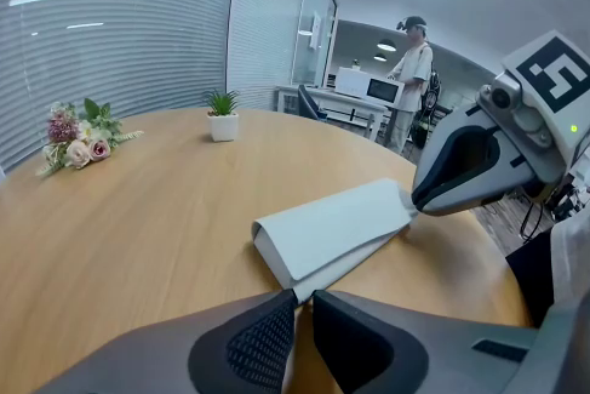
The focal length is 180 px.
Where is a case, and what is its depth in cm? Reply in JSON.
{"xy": [332, 235], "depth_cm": 13.6}
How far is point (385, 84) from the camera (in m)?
1.45
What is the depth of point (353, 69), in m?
1.50
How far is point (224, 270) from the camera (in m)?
0.12
